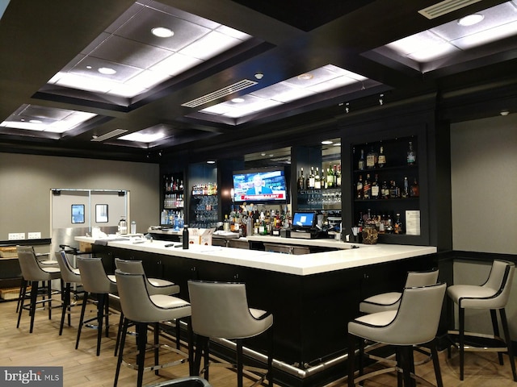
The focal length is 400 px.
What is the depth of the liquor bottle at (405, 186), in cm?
477.7
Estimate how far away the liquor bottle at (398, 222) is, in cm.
482.8
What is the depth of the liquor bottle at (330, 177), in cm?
589.8
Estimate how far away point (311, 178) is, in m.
6.055
